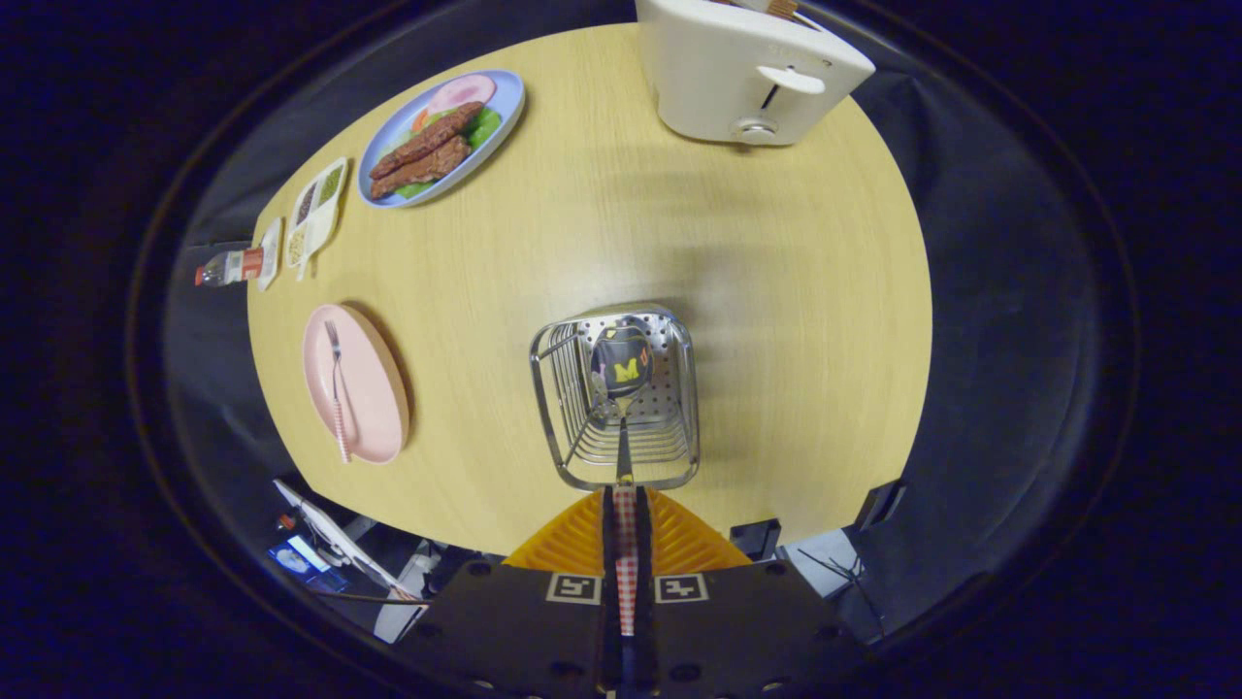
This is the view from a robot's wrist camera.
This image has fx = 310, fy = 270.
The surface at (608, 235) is 0.00 metres above the tabletop.
